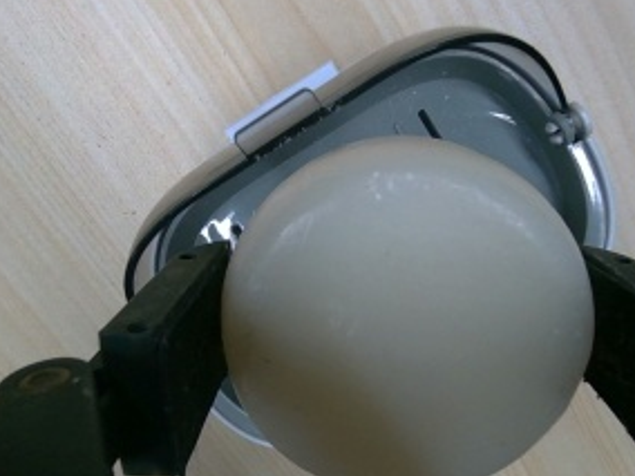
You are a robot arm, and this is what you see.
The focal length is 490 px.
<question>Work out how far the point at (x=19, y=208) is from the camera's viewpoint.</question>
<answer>about 181 millimeters</answer>
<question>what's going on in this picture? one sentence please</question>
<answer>a black gripper is holding a smooth, cream-coloured rounded object above a grey container with a handle, on a light wood-grain surface.</answer>
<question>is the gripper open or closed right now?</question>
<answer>partly open, closed around an object</answer>
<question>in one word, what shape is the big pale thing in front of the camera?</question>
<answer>round</answer>
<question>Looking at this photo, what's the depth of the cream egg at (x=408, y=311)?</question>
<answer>about 76 millimeters</answer>
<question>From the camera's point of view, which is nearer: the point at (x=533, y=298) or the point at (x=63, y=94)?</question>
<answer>the point at (x=533, y=298)</answer>
